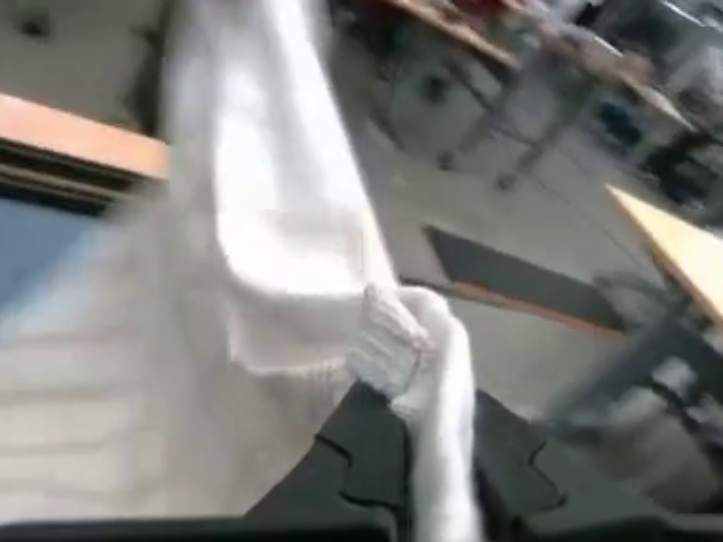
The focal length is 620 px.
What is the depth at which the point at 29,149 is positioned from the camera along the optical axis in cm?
63.0

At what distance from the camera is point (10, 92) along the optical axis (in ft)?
6.902

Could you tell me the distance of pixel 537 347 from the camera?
289.3cm

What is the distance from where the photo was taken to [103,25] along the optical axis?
2.781 meters

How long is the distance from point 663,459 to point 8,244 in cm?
254.0

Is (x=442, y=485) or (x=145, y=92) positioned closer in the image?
(x=442, y=485)

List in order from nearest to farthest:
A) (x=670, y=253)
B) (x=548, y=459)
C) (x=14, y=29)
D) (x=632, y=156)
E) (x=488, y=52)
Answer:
(x=548, y=459) < (x=670, y=253) < (x=14, y=29) < (x=488, y=52) < (x=632, y=156)

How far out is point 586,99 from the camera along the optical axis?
13.001 ft

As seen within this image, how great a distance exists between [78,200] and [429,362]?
612mm

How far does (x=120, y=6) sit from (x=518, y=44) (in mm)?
2166

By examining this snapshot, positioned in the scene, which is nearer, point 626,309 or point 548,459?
point 548,459

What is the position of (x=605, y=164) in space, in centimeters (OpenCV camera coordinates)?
(204.5, -89.0, 521.6)

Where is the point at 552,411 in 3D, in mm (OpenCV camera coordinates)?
(724, 535, 2343)

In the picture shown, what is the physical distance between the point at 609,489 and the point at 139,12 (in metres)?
3.491

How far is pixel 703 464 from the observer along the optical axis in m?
2.390

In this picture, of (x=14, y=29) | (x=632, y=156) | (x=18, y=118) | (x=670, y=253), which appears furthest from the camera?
(x=632, y=156)

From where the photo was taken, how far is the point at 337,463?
6.8cm

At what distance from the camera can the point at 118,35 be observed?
2802 millimetres

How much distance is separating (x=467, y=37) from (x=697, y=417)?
217.8 centimetres

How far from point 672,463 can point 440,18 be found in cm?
235.9

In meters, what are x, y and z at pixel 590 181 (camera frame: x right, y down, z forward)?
(1.928, -0.751, 5.244)

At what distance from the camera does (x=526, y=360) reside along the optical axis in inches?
108.12

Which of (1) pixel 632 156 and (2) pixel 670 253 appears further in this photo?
(1) pixel 632 156
